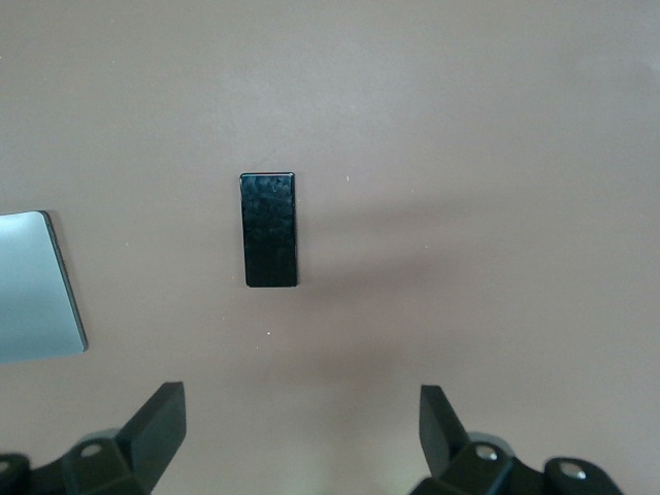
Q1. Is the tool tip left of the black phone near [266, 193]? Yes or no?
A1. No

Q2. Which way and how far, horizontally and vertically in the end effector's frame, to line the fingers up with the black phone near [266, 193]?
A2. Left: 0.074 m, up: 0.091 m

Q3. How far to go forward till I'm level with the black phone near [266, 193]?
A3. Around 0.386 m

